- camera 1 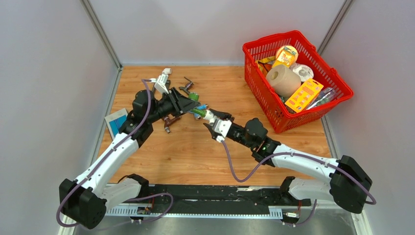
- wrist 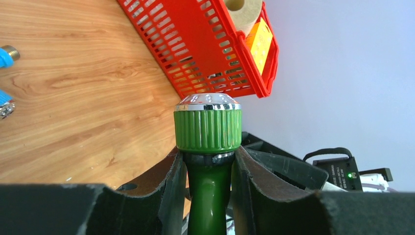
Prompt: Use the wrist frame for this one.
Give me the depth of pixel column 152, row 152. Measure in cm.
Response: That's 47.0cm.

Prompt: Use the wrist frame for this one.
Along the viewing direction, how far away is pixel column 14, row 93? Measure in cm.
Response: Maybe 29.0cm.

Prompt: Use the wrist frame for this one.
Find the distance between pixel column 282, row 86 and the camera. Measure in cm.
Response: Close to 75.5cm.

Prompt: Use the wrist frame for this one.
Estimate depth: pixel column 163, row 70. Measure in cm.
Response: 55.3cm from the camera.

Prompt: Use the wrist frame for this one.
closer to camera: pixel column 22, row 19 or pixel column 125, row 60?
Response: The closer one is pixel column 22, row 19.

